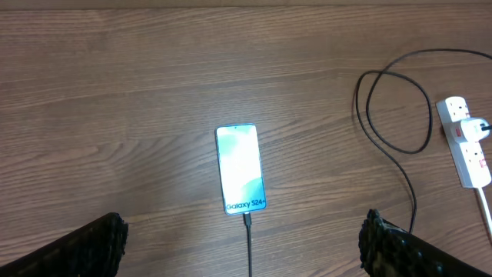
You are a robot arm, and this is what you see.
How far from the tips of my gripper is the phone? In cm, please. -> 35.9
